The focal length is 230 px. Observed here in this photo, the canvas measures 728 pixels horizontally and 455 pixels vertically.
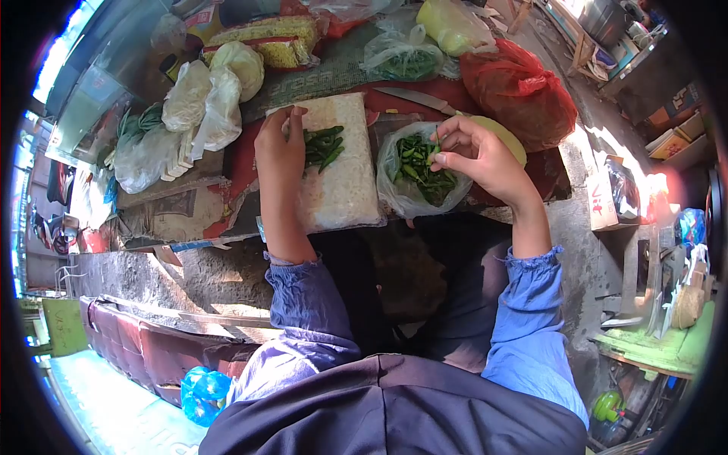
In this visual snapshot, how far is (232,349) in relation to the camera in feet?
1.834

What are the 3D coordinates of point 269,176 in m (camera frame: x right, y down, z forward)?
(-0.124, -0.057, 0.267)

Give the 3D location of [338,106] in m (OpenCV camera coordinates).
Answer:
(-0.051, -0.191, 0.352)

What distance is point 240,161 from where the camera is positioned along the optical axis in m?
0.371

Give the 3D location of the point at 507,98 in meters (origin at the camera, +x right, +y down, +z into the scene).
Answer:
(0.237, -0.212, 0.306)

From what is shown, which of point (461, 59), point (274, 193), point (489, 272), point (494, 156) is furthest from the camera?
point (461, 59)

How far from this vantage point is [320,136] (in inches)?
13.24

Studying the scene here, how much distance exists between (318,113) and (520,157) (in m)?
0.348

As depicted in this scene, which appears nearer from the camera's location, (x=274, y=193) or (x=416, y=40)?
(x=274, y=193)

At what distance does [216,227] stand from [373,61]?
1.364ft

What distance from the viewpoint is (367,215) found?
33.5cm

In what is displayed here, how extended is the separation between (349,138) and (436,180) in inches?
5.93

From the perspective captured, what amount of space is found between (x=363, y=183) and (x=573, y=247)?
52.80 inches

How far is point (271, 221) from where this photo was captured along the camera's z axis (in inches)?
10.93

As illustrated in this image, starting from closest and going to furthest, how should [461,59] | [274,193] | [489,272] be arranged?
1. [274,193]
2. [489,272]
3. [461,59]

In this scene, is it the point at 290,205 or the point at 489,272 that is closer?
the point at 290,205

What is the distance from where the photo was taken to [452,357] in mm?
347

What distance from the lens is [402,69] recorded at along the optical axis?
355 millimetres

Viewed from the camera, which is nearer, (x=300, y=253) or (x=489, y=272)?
(x=300, y=253)

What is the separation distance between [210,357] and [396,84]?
2.975 ft

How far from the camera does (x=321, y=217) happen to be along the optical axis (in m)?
0.330

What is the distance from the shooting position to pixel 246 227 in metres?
0.357

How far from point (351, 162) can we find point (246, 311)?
3.330 feet
